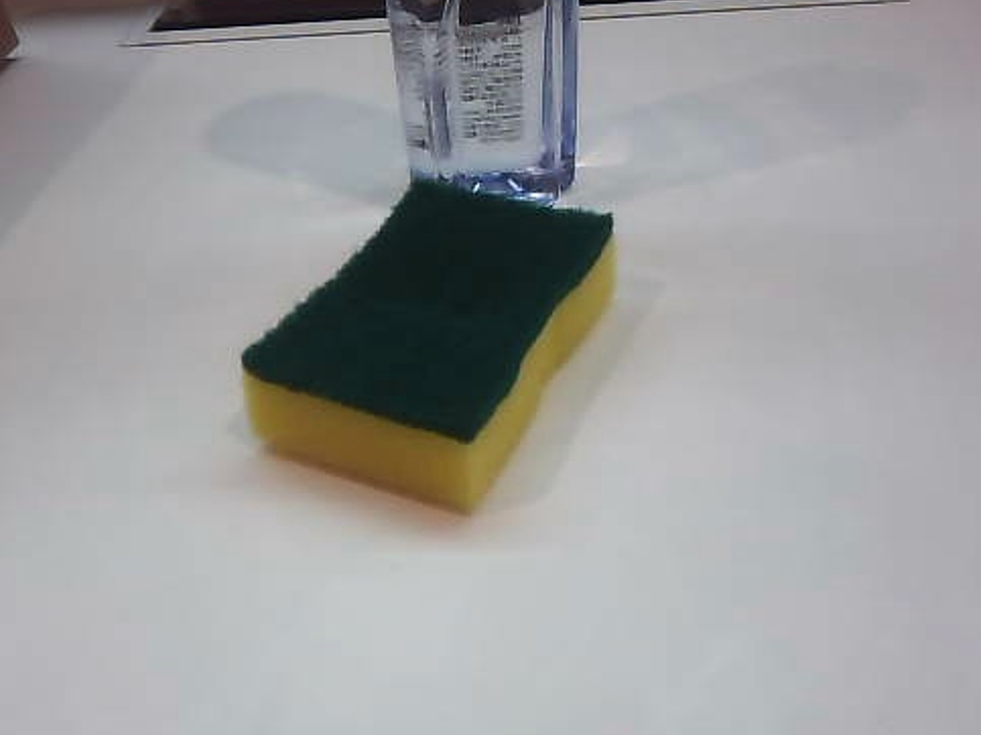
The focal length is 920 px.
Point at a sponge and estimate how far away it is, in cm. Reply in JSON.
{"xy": [401, 380], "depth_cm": 23.5}
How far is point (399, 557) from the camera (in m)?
0.228
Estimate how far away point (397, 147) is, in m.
0.381
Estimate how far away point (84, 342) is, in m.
0.304
